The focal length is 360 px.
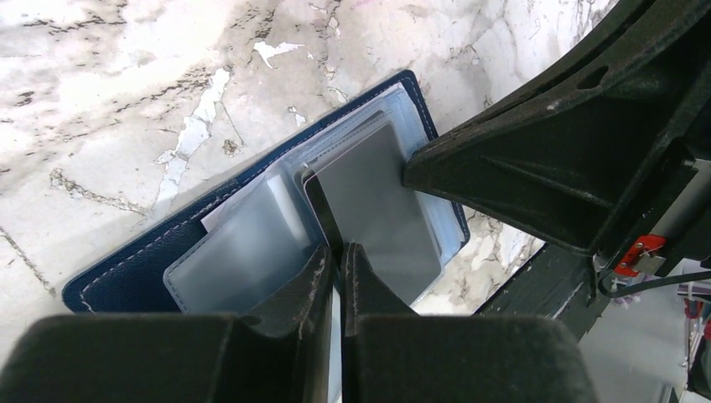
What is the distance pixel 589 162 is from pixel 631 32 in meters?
0.041

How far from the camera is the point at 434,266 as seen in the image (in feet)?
0.649

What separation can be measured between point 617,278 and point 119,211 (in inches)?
17.18

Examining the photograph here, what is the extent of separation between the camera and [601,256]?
135mm

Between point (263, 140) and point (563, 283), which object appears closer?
point (263, 140)

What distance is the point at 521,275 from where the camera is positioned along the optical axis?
27.2 cm

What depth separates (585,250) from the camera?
13.5cm

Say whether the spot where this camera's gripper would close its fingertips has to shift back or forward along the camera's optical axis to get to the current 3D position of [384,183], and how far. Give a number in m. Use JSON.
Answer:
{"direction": "forward", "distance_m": 0.019}

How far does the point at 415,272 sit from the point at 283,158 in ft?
0.303

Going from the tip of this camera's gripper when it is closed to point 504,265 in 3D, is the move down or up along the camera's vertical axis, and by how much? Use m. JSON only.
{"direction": "down", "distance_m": 0.023}

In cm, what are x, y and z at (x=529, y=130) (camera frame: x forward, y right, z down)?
(12.7, 6.0, -2.7)

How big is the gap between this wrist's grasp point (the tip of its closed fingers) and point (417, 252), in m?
0.053

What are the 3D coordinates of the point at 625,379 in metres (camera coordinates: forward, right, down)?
(0.467, 0.347, 0.225)

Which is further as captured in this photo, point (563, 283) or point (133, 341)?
point (563, 283)

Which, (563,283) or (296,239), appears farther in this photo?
(563,283)

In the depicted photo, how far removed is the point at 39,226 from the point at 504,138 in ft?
0.487

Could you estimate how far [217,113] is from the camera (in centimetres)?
12.5

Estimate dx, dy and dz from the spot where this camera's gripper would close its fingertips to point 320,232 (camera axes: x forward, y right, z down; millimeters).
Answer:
(2, -9, -8)

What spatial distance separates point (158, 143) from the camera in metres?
0.115

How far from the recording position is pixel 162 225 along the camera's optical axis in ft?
0.382

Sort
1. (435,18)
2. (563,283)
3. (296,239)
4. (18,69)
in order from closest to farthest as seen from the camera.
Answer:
(18,69) < (296,239) < (435,18) < (563,283)

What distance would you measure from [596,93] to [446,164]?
0.192 feet

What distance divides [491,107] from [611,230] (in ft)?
0.208

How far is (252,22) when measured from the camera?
0.130m

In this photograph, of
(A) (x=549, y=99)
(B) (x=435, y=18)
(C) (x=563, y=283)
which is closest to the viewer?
(A) (x=549, y=99)

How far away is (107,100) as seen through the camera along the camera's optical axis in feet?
0.346

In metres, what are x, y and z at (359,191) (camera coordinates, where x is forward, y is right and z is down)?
(0.159, 0.000, -0.006)
